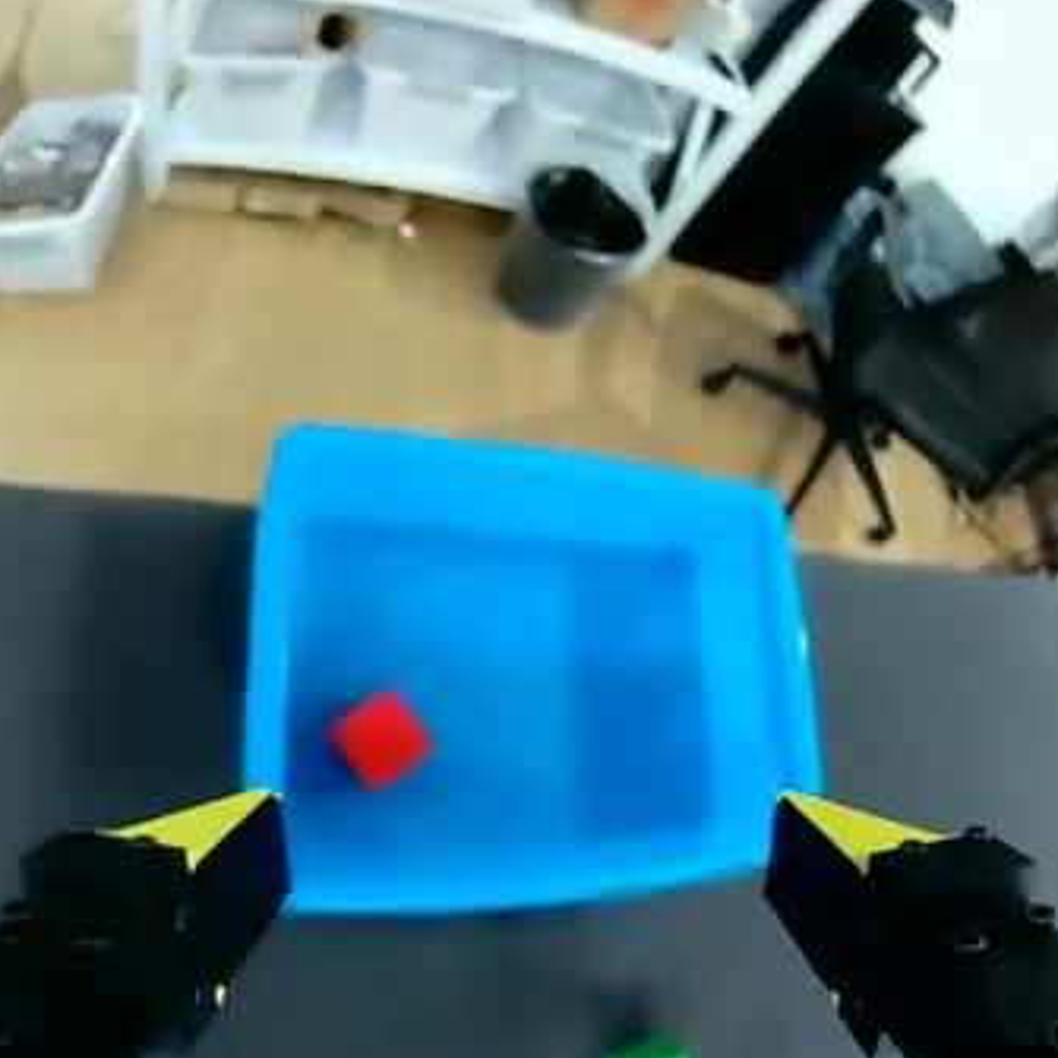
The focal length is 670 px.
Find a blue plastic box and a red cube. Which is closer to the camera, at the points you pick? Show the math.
Blue plastic box: pixel (579, 617), depth: about 32.3 cm
Red cube: pixel (383, 743), depth: about 24.2 cm
Compare the depths: 24.2 < 32.3
Answer: red cube
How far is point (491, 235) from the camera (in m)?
1.387
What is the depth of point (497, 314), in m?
1.307
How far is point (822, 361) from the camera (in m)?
1.539
